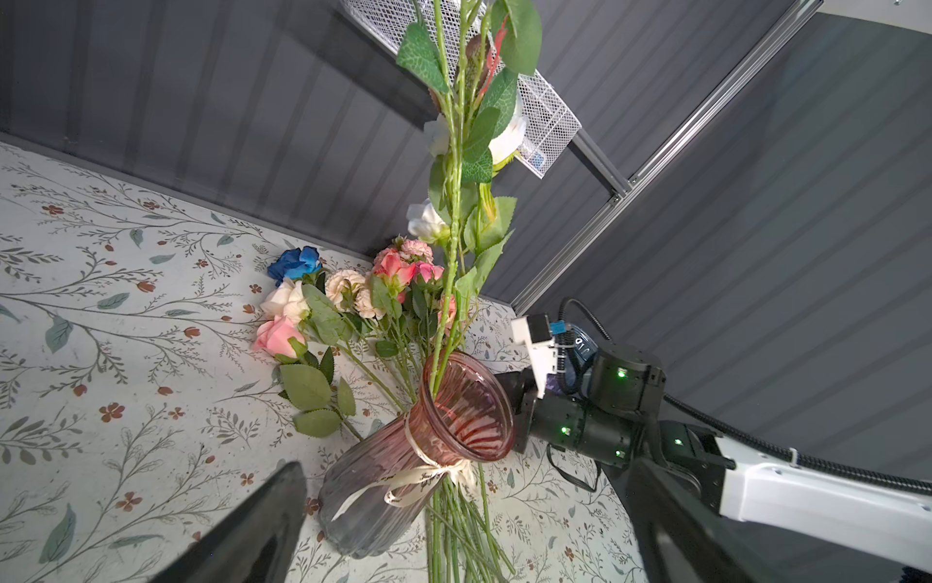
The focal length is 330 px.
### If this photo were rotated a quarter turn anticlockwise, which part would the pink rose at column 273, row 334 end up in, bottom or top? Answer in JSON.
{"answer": "bottom"}

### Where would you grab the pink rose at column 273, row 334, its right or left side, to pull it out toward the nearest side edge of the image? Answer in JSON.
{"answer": "left"}

